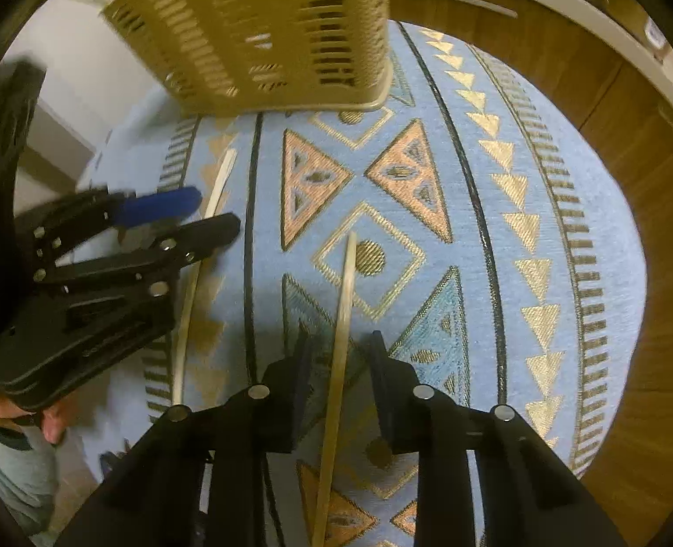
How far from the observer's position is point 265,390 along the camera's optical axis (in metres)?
0.080

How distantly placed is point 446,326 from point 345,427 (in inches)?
2.82

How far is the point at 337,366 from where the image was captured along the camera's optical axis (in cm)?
12.7

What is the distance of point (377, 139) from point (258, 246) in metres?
0.097

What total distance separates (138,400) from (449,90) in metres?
0.320

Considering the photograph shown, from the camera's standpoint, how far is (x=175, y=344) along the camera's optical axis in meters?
0.143

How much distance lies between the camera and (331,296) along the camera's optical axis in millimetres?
136

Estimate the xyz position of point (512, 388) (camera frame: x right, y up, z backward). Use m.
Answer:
(0.093, -0.061, -0.112)

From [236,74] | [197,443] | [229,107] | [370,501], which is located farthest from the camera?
[229,107]

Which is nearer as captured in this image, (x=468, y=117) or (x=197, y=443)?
(x=197, y=443)

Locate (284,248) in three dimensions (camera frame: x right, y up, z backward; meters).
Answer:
(-0.028, 0.014, -0.145)

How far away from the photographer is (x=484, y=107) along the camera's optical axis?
0.491 feet

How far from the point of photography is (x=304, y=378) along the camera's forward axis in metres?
0.093

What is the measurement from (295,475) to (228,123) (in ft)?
0.800

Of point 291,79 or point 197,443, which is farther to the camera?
point 291,79

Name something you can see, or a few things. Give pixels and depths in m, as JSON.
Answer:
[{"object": "darker chopstick", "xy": [342, 342], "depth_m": 0.130}]

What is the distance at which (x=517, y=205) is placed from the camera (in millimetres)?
132

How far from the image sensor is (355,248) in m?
0.140
